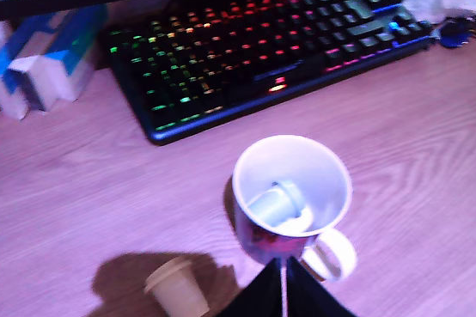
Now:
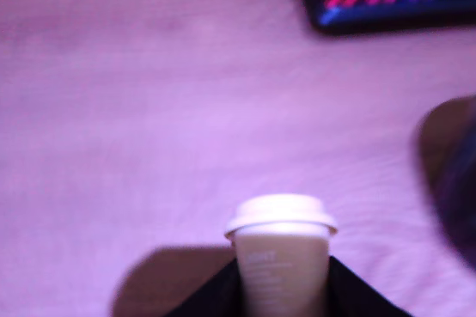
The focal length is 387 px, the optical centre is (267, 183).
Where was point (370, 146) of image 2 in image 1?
[199, 211]
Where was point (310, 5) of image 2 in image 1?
[143, 134]
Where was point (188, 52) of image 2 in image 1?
[74, 182]
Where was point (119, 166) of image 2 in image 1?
[59, 271]
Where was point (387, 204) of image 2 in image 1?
[214, 241]
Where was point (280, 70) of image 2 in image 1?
[136, 177]
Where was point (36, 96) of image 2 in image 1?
out of view
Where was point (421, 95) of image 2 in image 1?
[221, 171]
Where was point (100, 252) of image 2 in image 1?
out of view
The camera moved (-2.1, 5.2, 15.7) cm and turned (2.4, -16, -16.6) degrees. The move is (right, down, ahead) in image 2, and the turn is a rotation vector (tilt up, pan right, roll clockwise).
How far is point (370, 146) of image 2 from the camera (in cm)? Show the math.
Match in image 1: (199, 211)
Lens distortion: small
With the camera's turn undone = (199, 211) rotated by (-2.4, 16, 16.6) degrees = (299, 222)
Disparity in y = 222 − 146 = 76 px
Pixels from centre = 222 − 183 = 39 px
Depth = (focal length × move down − pixels from centre × move ahead) ÷ disparity = (387 × 5.2 − 39 × 15.7) ÷ 76 = (2012.4 − 612.3) ÷ 76 = 1400.1 ÷ 76 = 18.4 cm
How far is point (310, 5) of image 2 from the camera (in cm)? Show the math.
Match in image 1: (143, 134)
Lens distortion: small
With the camera's turn undone = (143, 134) rotated by (-2.4, 16, 16.6) degrees = (270, 135)
Disparity in y = 135 − 5 = 130 px
Pixels from centre = 135 − 183 = -48 px
Depth = (focal length × move down − pixels from centre × move ahead) ÷ disparity = (387 × 5.2 − (-48) × 15.7) ÷ 130 = (2012.4 − (-753.6)) ÷ 130 = 2766 ÷ 130 = 21.3 cm
